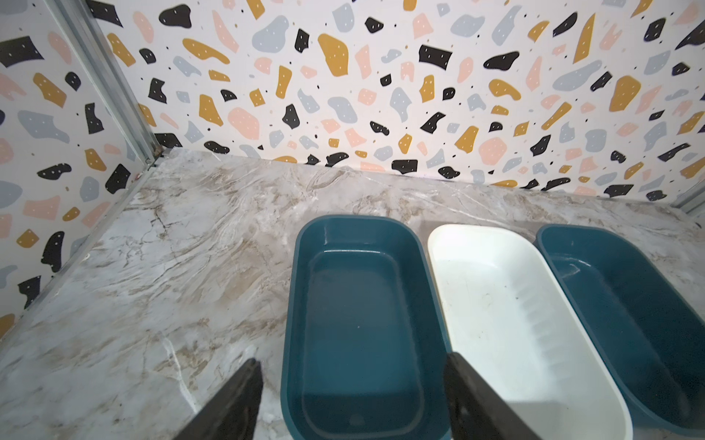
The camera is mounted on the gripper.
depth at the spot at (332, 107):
0.44 meters.
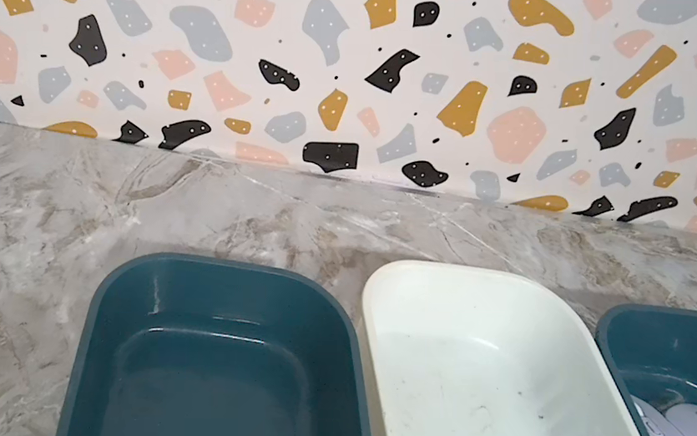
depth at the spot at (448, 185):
0.62 meters.
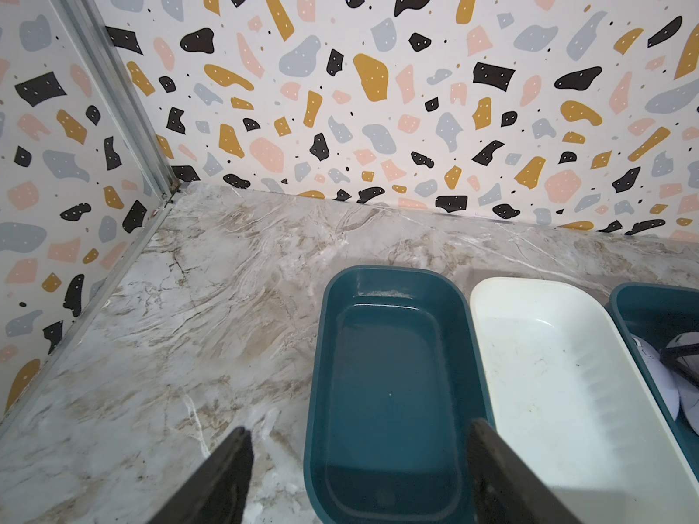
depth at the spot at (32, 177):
0.35 meters.
